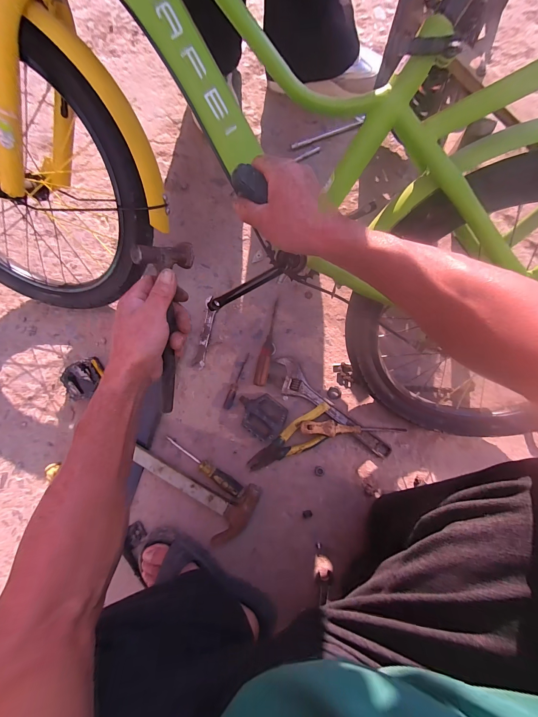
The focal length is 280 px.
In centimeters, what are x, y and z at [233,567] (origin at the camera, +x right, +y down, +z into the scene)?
(-6.9, 40.7, 54.6)

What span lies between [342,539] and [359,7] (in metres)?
1.182

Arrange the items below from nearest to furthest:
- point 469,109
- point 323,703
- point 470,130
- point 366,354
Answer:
point 323,703, point 469,109, point 470,130, point 366,354

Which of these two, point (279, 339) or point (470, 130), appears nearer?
point (470, 130)

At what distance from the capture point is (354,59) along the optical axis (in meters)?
0.565

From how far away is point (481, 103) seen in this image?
0.292 metres

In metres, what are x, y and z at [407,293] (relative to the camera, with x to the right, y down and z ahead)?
(0.132, -0.062, 0.268)

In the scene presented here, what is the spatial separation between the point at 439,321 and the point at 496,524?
6.69 inches

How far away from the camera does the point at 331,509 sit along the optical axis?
1.806ft

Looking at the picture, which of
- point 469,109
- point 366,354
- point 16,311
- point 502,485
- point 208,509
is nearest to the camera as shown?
point 502,485

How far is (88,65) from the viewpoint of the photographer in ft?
1.182

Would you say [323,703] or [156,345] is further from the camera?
[156,345]

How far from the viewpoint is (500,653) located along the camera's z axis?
0.200 meters

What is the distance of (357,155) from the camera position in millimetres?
349

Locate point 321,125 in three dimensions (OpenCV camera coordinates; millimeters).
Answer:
(119, -530, 636)

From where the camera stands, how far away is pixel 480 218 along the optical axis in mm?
321

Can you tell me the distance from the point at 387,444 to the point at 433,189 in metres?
0.435

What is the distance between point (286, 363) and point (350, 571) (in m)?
0.417

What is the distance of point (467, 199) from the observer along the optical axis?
0.319 m

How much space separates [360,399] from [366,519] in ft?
0.756

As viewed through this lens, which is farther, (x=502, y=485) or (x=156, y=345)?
(x=156, y=345)

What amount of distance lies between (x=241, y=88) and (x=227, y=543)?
997 mm

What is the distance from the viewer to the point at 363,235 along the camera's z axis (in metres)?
0.260
